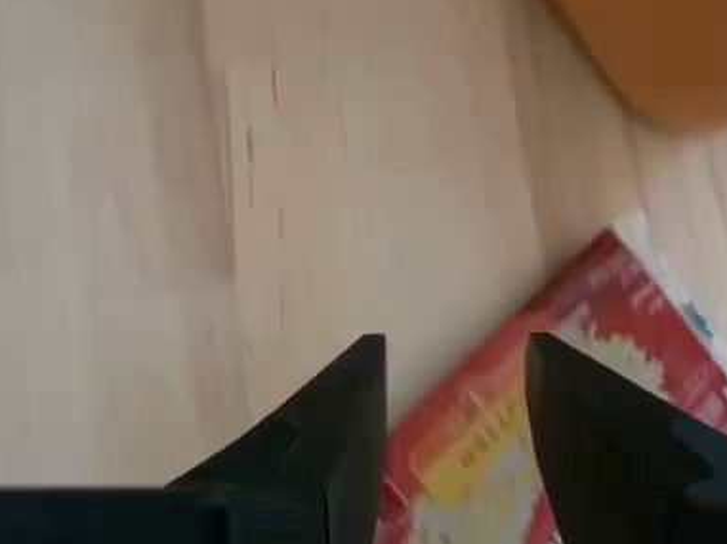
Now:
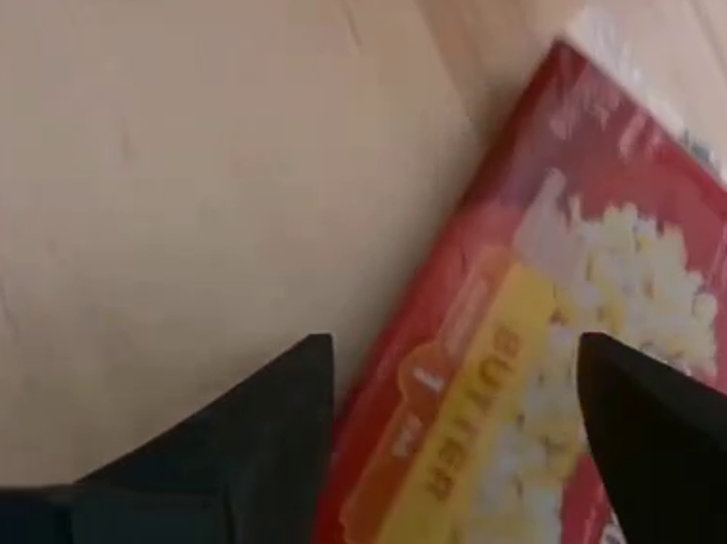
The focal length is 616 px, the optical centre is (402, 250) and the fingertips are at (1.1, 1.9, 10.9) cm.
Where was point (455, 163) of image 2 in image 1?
[522, 287]
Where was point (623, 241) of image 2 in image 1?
[619, 358]
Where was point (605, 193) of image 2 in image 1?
[615, 327]
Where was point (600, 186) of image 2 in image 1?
[612, 322]
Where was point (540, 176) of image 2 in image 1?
[574, 306]
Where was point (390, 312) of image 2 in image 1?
[459, 365]
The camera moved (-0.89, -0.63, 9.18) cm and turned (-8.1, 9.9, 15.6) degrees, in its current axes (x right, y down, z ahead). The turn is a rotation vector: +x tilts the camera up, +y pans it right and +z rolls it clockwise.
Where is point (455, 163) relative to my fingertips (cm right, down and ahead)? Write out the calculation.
Match in image 1: (522, 287)
Lens distortion: small
Without the rotation = (522, 287) rotated by (8.1, -9.9, -15.6) degrees = (409, 182)
Parallax in x = 409 - 455 = -46 px
Pixels from centre = 409 - 402 = 7 px
Depth = (focal length · move right - pixels from centre · move ahead) / parallax = (616 · (-0.89) - 7 · 9.18) / (-46) = (-548.24 - 64.26) / (-46) = -612.5 / (-46) = 13.3 cm
Right of the camera = (x - centre x) · depth / focal length = (455 - 402) · 13.3 / 616 = 1.1 cm
Down from the camera = (y - centre y) · depth / focal length = (163 - 250) · 13.3 / 616 = -1.9 cm
From the fingertips = (right, down, depth) - fingertips = (1.1, -1.9, 13.3) - (1.1, 1.9, 10.9) = (0.0, -3.8, 2.4) cm
Is that point where the fingertips would close? no
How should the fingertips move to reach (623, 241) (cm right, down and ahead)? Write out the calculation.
Match in image 1: (619, 358)
Lens distortion: small
Without the rotation = (619, 358) rotated by (8.1, -9.9, -15.6) degrees = (513, 223)
Parallax in x = 513 - 623 = -110 px
Pixels from centre = 513 - 402 = 111 px
Depth = (focal length · move right - pixels from centre · move ahead) / parallax = (616 · (-0.89) - 111 · 9.18) / (-110) = (-548.24 - 1018.98) / (-110) = -1567.22 / (-110) = 14.2 cm
Right of the camera = (x - centre x) · depth / focal length = (623 - 402) · 14.2 / 616 = 5.1 cm
Down from the camera = (y - centre y) · depth / focal length = (241 - 250) · 14.2 / 616 = -0.2 cm
From the fingertips = (right, down, depth) - fingertips = (5.1, -0.2, 14.2) - (1.1, 1.9, 10.9) = (4.0, -2.1, 3.3) cm
Is that point where the fingertips would close? no
